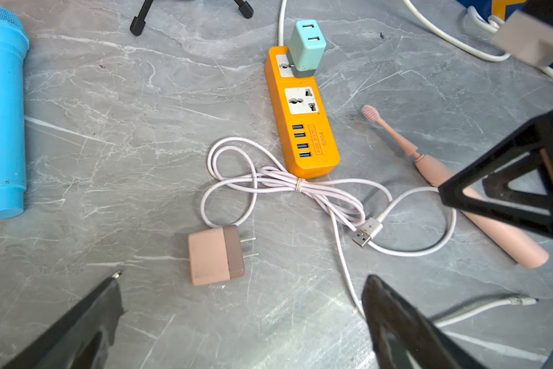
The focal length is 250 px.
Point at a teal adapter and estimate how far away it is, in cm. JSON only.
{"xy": [306, 47], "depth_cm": 26.1}
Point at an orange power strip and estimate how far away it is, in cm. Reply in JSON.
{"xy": [311, 156], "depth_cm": 25.8}
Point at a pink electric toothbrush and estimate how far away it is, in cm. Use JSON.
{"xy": [508, 236], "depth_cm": 25.2}
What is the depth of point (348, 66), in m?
0.358
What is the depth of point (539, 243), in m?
0.271
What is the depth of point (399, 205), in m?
0.277
